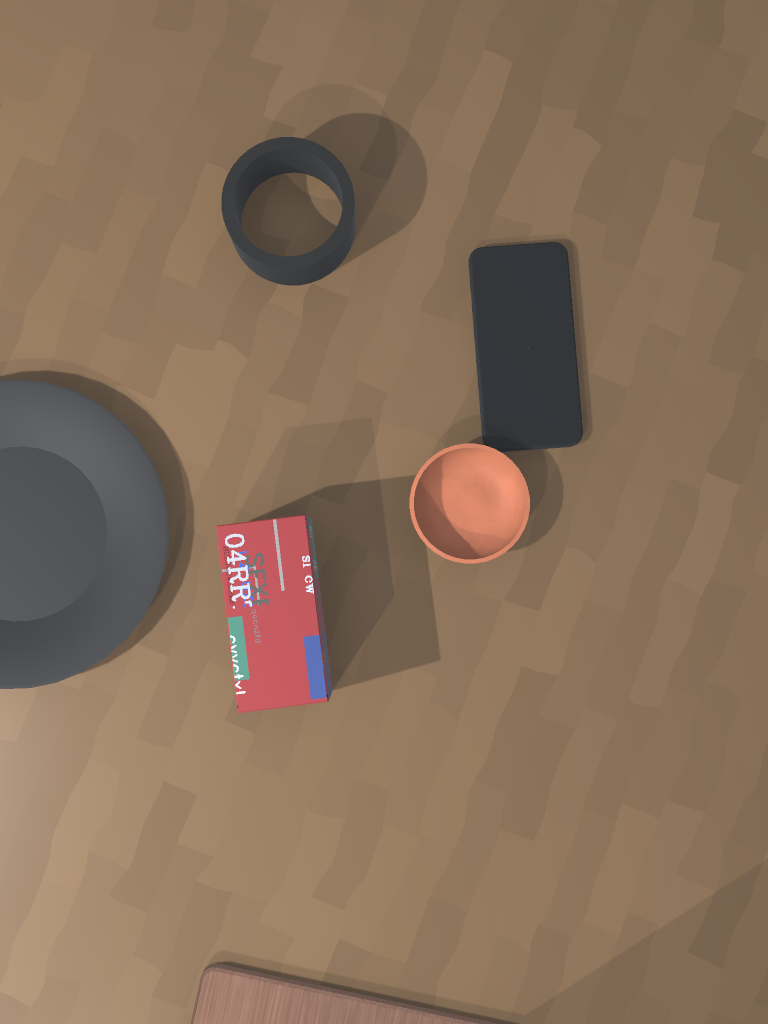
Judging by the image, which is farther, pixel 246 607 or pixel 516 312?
pixel 516 312

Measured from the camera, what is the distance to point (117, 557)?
82.1cm

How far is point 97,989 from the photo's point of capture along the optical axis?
31.99 inches

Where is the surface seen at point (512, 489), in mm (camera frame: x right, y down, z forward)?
(92, -16, 823)

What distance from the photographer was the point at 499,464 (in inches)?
32.31

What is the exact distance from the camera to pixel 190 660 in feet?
2.707

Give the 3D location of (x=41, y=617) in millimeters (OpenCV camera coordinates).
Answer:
(-246, 76, 822)

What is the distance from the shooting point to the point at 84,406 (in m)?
0.818

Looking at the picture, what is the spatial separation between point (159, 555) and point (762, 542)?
0.435m

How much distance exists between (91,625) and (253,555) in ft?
0.472

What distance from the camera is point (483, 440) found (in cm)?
82.8

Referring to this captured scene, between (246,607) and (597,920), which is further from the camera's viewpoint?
(597,920)

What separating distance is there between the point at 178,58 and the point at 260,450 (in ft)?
0.978

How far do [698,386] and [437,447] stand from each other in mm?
196

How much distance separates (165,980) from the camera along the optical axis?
81.3 cm

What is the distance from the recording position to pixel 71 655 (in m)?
0.811
